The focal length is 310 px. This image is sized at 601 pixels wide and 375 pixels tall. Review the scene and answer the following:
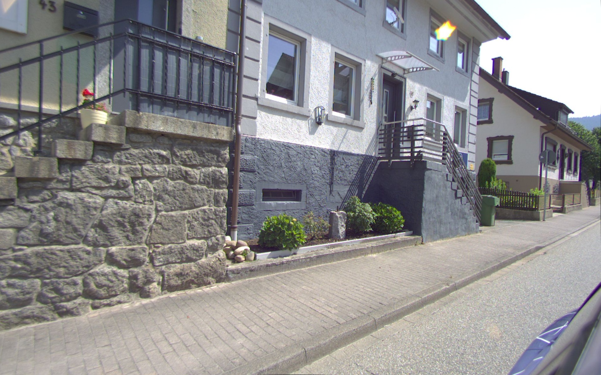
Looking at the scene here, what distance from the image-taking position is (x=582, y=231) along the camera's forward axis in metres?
10.7

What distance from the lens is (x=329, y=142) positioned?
22.9ft

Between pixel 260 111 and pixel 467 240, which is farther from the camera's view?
pixel 467 240

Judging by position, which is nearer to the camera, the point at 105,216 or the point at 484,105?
the point at 105,216

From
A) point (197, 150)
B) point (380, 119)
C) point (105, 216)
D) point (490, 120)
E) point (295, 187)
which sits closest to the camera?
point (105, 216)

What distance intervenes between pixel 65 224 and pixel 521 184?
21.4 metres

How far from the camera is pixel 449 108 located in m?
10.5

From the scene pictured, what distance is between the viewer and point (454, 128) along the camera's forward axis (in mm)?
10828

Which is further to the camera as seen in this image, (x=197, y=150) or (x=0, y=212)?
(x=197, y=150)

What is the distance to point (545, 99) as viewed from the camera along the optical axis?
68.8 ft

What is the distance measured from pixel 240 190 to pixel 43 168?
298 cm

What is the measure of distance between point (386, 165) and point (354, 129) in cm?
129

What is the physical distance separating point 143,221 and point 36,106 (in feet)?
6.21

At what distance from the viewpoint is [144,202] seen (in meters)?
3.40

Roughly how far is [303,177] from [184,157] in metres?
3.09

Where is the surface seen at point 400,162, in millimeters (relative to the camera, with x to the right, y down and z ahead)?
(2545, -512, 7626)

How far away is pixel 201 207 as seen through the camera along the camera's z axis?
12.7 ft

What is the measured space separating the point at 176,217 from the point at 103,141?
3.54ft

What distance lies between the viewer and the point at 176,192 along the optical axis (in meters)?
3.63

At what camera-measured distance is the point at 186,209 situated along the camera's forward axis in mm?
3741

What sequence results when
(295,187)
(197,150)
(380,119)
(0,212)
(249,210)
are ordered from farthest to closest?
(380,119)
(295,187)
(249,210)
(197,150)
(0,212)

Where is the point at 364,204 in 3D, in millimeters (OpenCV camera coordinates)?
(1445, 416, 6577)

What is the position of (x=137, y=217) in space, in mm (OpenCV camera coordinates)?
(-1703, 344, 3340)
